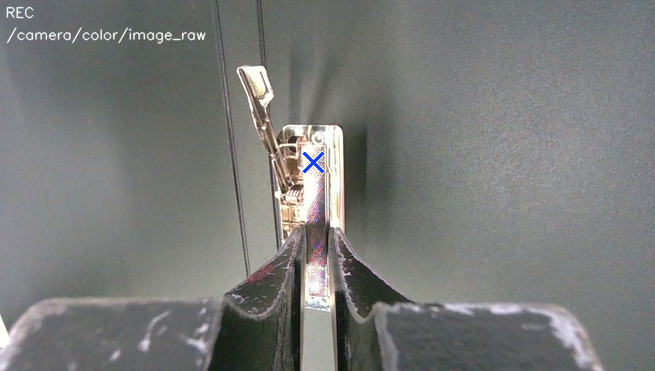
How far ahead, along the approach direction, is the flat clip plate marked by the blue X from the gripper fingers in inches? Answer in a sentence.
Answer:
The forward distance from the fingertips along the gripper's pointing direction to the flat clip plate marked by the blue X is 0.9 inches.
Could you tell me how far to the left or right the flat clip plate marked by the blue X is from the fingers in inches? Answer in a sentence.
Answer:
For the fingers to line up with the flat clip plate marked by the blue X, the hand should shift 0.1 inches left.
